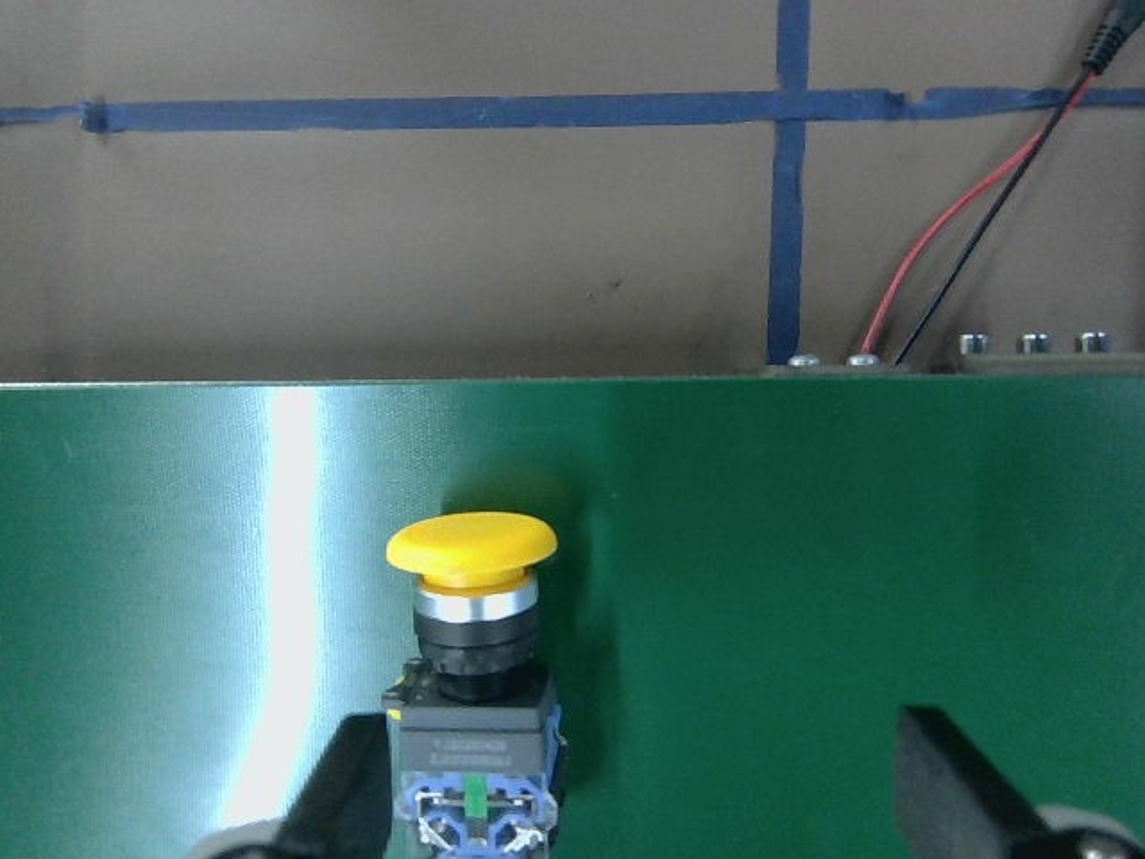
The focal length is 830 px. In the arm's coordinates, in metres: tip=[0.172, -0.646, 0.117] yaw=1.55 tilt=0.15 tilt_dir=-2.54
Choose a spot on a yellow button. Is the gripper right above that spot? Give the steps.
Yellow button: pixel (462, 550)
Going straight down, the gripper lands at: (641, 656)
Gap right in the image ≈ -0.040 m
Gap up in the image ≈ 0.031 m
Image right, in the arm's axes = (cos(yaw), sin(yaw)) = (cos(1.55), sin(1.55)) = (0.021, 1.000)
Image up, in the arm's axes = (-sin(yaw), cos(yaw)) = (-1.000, 0.021)
Move = gap right × image right + gap up × image up = -0.040 × (0.021, 1.000) + 0.031 × (-1.000, 0.021) = (-0.032, -0.039) m
New position = tip + move = (0.172, -0.646) + (-0.032, -0.039) = (0.140, -0.685) m
Length of the move = √((-0.032)² + (-0.039)²) = 0.050 m
Lined up (within 0.02 m)? 0.050 ≥ 0.02, so no
